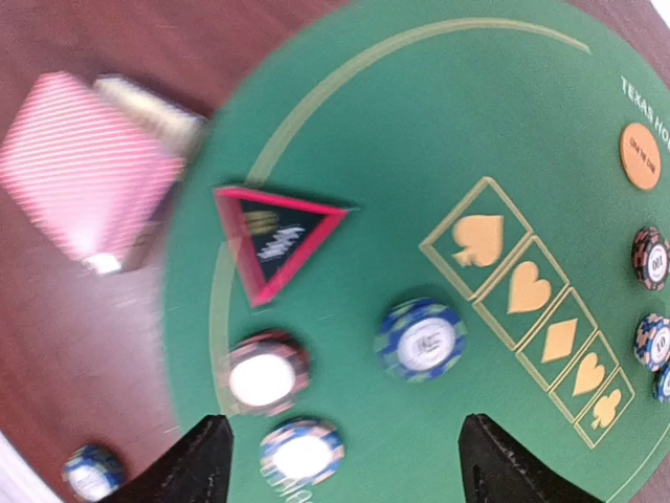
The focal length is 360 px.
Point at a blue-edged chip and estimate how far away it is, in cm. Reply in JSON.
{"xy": [420, 343], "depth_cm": 17.1}
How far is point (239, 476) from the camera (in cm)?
18.2
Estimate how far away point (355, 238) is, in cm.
18.0
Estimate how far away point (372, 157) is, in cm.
17.9
